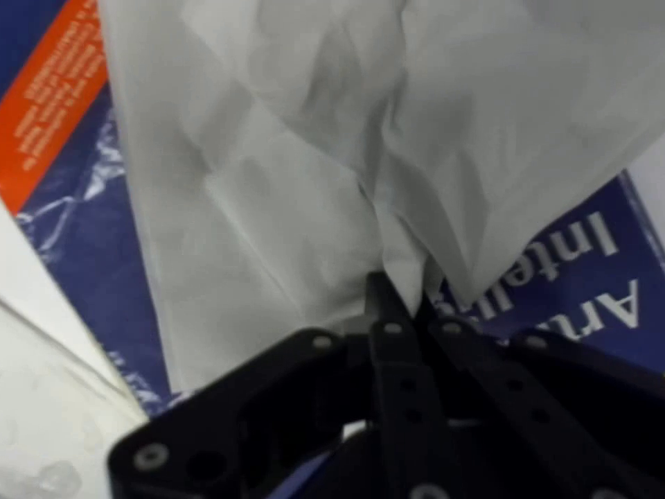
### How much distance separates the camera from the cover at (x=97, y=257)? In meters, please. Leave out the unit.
0.16

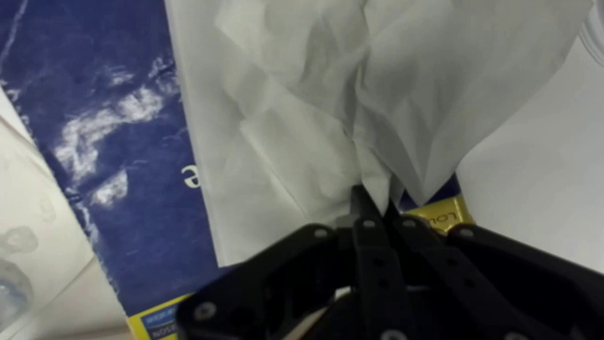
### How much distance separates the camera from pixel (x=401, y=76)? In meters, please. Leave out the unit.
0.14

